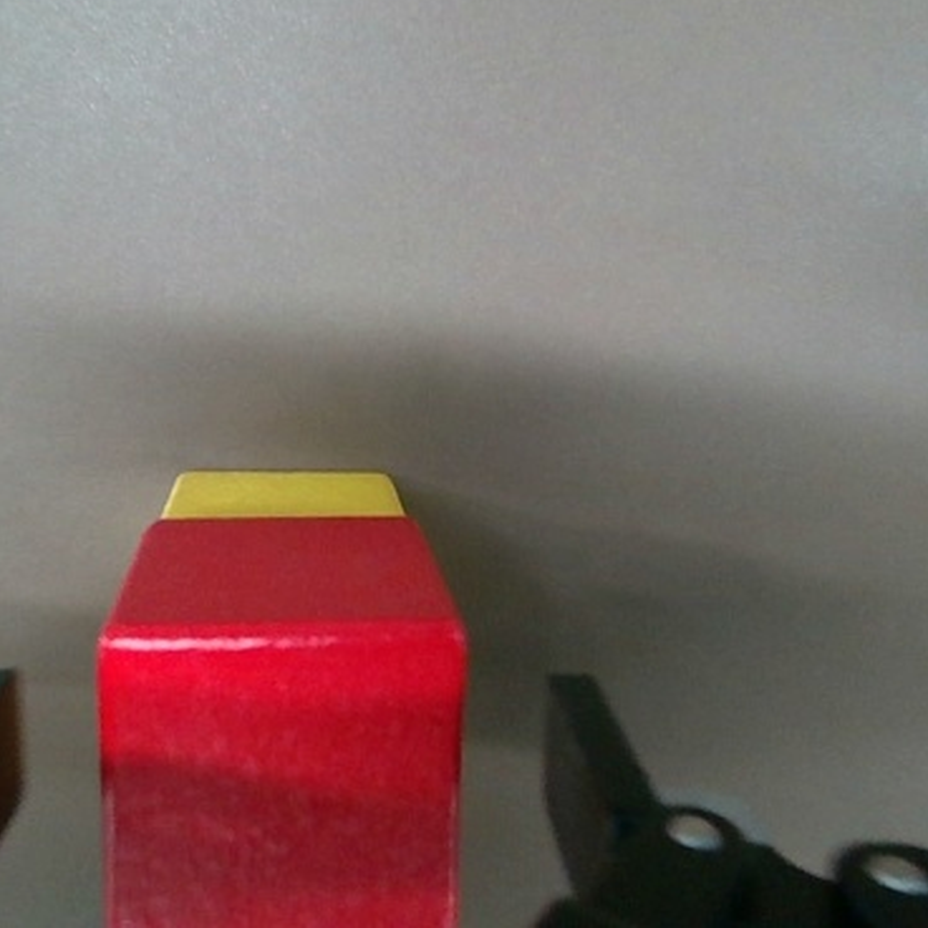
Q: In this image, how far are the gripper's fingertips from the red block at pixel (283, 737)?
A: 2.7 cm
